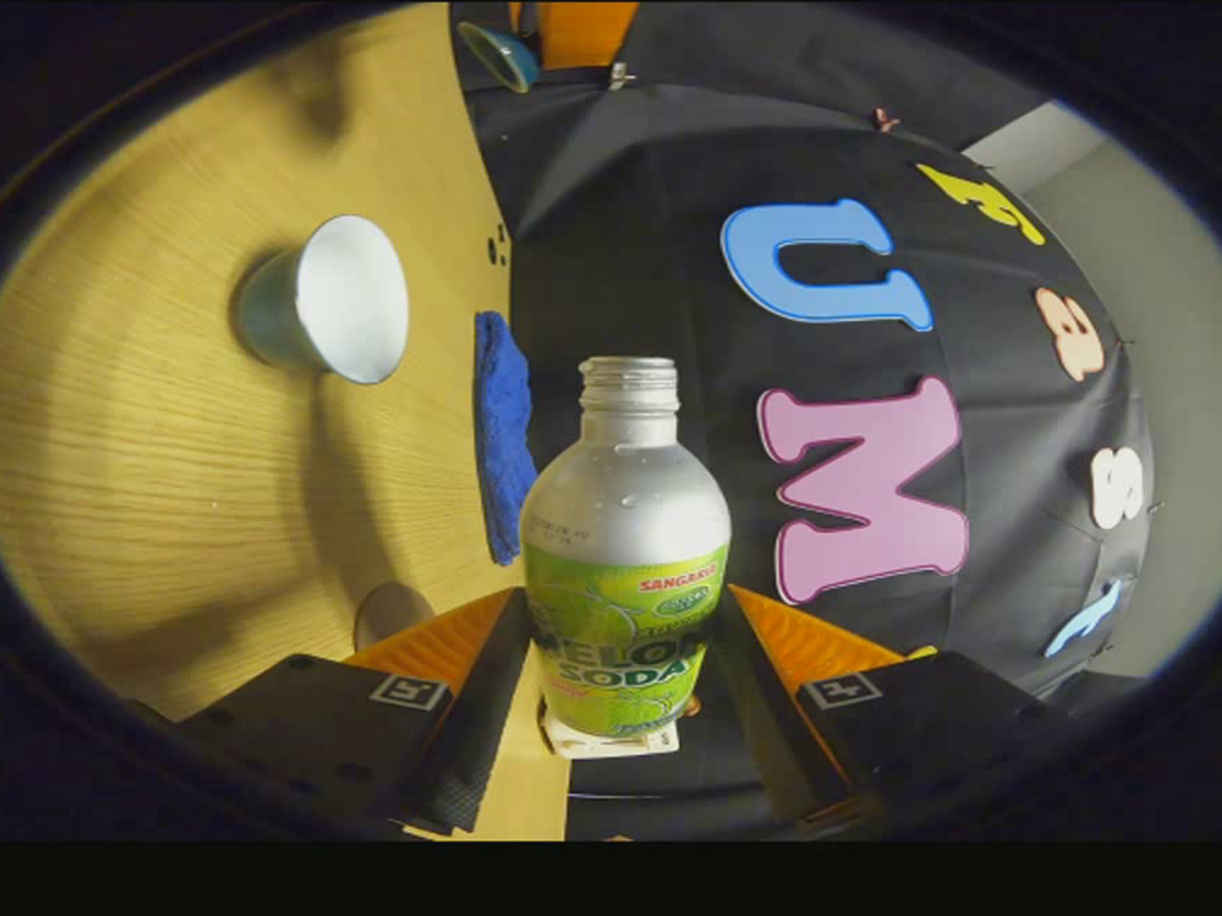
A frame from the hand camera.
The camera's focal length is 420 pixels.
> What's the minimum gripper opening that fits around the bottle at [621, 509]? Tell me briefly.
I'd say 0.058 m.
